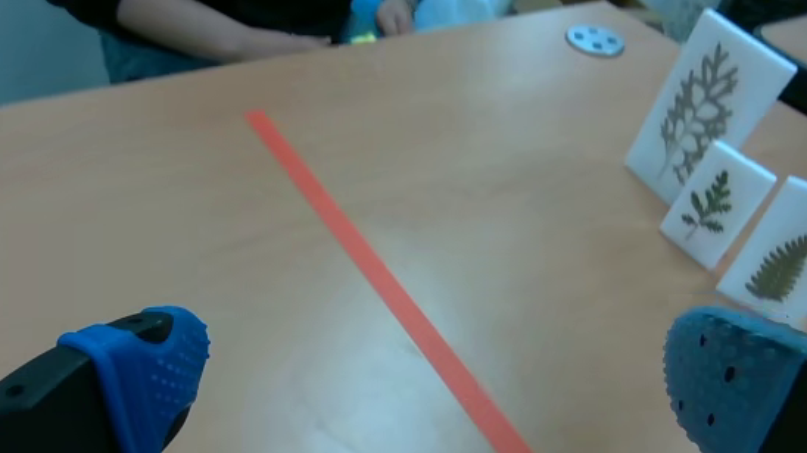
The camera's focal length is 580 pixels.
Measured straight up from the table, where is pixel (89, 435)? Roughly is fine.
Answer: Roughly 9 inches
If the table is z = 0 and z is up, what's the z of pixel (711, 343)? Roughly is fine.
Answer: Roughly 10 inches
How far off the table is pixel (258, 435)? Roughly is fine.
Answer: Roughly 0 inches
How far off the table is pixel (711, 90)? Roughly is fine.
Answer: Roughly 4 inches
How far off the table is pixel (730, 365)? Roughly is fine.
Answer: Roughly 10 inches
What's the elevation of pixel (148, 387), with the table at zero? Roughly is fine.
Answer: Roughly 9 inches
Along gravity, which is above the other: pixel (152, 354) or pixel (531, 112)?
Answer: Pixel (152, 354)
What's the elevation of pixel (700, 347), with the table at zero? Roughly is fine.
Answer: Roughly 10 inches
